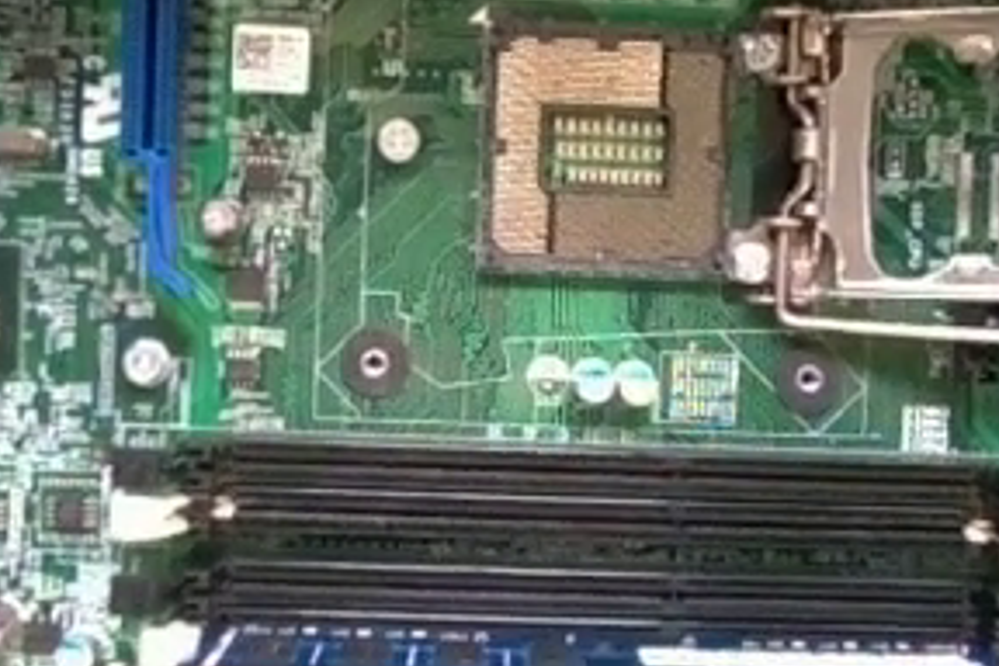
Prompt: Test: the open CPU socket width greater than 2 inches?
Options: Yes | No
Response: No

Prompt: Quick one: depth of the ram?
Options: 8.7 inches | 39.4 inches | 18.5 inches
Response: 8.7 inches

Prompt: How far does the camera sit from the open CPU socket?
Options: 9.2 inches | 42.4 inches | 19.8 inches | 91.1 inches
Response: 9.2 inches

